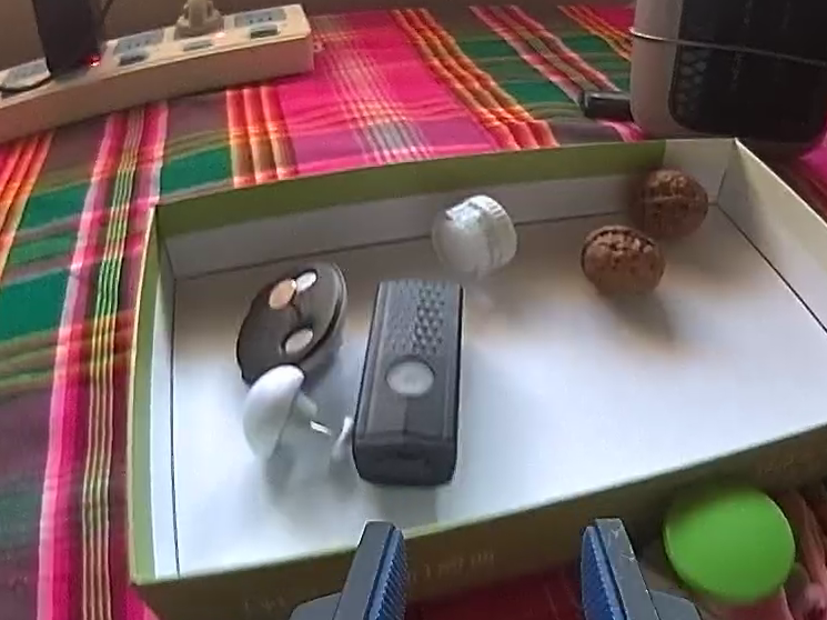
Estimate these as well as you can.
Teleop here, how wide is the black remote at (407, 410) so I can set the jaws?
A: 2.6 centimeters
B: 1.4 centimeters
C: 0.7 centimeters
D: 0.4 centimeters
A: 2.6 centimeters
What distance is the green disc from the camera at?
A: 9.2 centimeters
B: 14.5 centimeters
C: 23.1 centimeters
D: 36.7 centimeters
B: 14.5 centimeters
